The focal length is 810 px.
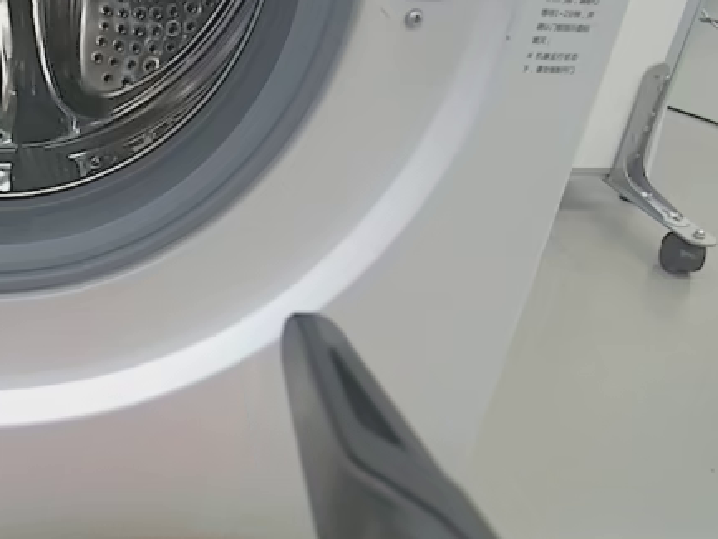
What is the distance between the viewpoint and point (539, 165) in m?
0.441

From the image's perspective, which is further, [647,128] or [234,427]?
[647,128]

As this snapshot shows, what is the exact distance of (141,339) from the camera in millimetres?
428

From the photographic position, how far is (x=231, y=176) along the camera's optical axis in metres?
0.396

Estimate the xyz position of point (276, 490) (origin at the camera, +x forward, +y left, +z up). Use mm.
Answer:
(506, 51, -137)

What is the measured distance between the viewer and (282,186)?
1.359ft

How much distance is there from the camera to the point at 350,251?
1.438 feet

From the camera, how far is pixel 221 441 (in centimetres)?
46.6

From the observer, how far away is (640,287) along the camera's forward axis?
1.164 meters

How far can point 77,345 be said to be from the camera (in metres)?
0.416

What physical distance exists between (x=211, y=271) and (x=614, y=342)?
2.349 feet

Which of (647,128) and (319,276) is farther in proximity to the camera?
(647,128)

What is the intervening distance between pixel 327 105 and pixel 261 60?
1.56 inches

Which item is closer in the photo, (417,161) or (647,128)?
(417,161)

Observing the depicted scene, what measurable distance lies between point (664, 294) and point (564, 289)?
0.133 metres

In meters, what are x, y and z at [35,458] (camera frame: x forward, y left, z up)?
(0.425, 0.176, -0.108)

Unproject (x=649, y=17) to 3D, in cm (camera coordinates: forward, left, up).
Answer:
(115.3, -35.8, 32.1)

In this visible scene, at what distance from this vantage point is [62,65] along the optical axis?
0.678 m

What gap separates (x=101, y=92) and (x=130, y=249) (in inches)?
14.00

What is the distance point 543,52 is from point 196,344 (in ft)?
0.733

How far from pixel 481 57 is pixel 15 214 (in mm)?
238
